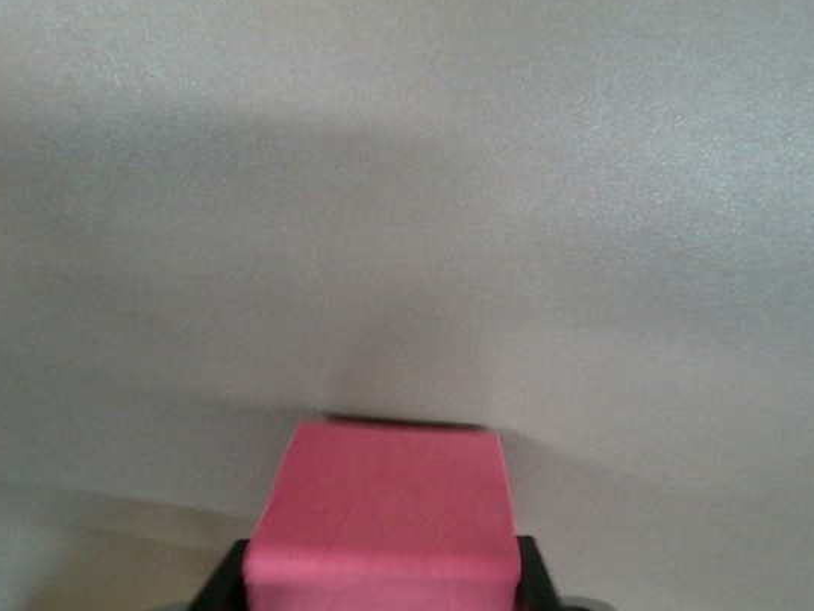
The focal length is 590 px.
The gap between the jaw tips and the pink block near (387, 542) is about 3.2 centimetres.
